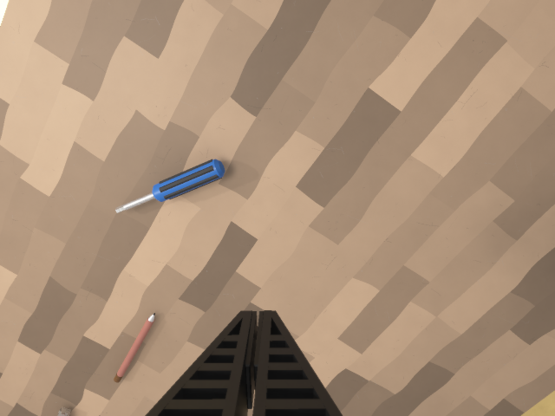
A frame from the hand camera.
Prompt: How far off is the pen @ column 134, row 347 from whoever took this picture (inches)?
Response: 16.8in

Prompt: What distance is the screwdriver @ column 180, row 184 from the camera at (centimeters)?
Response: 34.2cm

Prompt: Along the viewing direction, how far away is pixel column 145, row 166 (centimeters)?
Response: 35.8cm

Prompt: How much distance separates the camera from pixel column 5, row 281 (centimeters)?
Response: 42.1cm

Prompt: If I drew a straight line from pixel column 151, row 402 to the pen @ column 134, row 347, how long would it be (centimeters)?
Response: 9.2cm

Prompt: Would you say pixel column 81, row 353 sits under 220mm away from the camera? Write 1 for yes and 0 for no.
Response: 0

